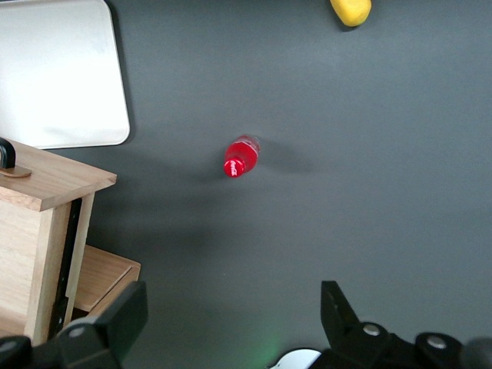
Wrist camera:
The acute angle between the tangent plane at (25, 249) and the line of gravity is 80 degrees.
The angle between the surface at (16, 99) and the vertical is 89 degrees.
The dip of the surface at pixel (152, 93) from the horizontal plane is 0 degrees.
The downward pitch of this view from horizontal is 74 degrees.
